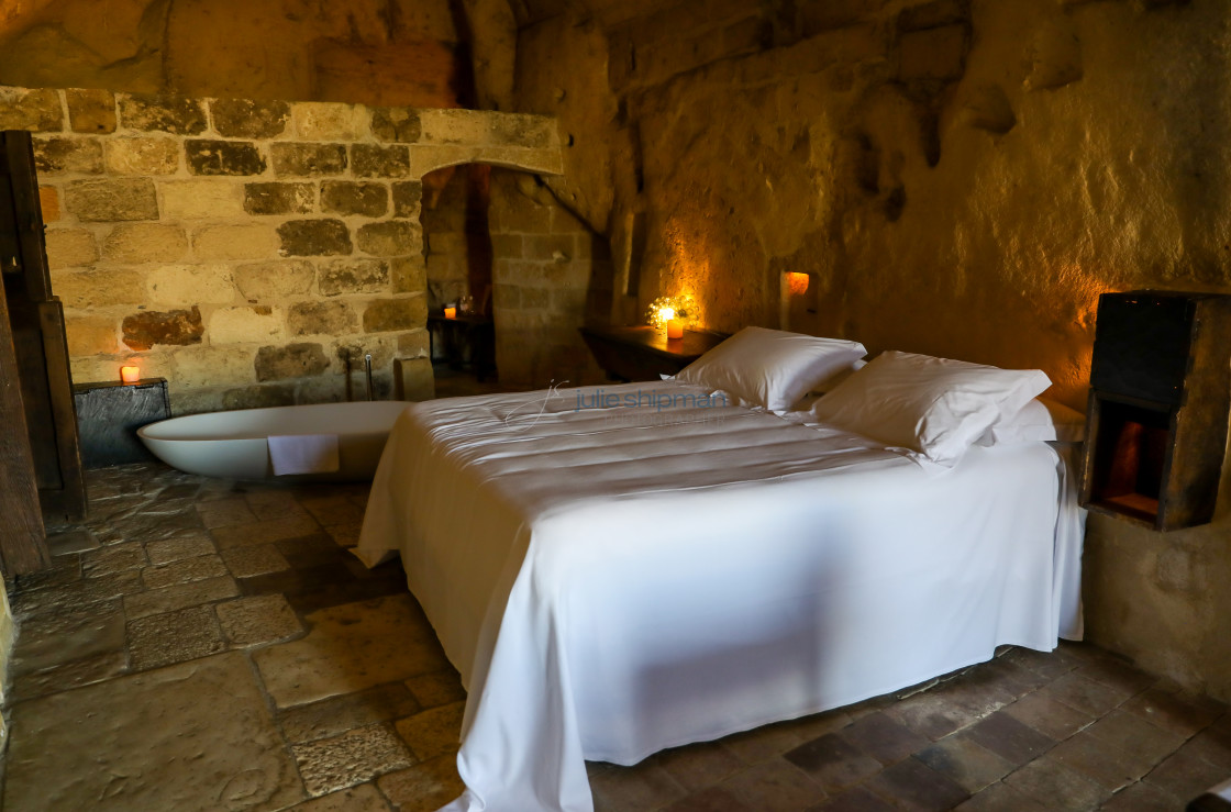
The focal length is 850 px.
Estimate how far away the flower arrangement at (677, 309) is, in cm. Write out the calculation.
Opposite edges: (645, 314), (697, 309)
Actual size ≈ 29.5 cm
Size in the image = √((697 − 645)² + (314 − 309)²) = 52 px
Distance from the camera = focal length × actual size ÷ size in the image = 850 × 29.5 ÷ 52 = 482.2 cm
